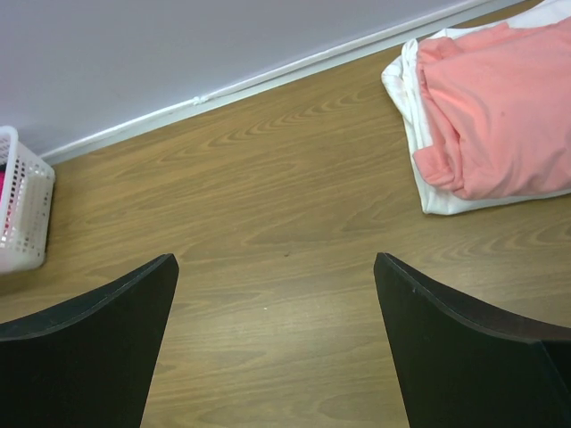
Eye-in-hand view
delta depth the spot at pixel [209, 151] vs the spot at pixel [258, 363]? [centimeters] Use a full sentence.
Depth-wise, the spot at pixel [209, 151] exceeds the spot at pixel [258, 363] by 11.8 cm.
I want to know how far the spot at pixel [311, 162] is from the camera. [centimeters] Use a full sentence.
From where the picture was taken, the spot at pixel [311, 162] is about 48.2 cm away.
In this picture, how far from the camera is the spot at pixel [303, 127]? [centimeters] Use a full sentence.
The estimated depth of the spot at pixel [303, 127] from the camera is 50.1 cm.
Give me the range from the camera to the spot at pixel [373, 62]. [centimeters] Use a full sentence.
The distance from the camera to the spot at pixel [373, 62] comes out to 49.0 cm.
